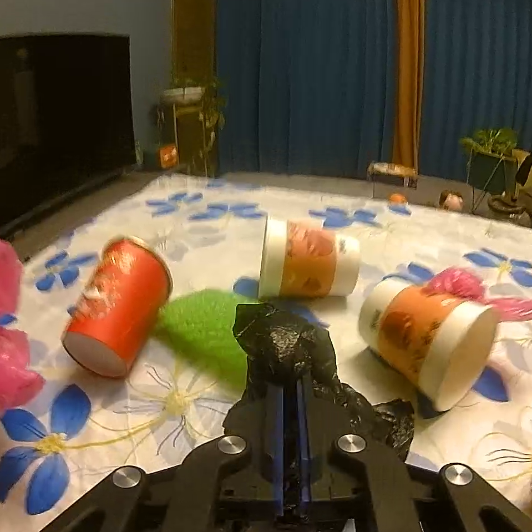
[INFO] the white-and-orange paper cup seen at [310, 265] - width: 0.08 m
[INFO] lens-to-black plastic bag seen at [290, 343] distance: 0.11 m
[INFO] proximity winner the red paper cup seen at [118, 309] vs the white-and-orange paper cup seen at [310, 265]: the red paper cup
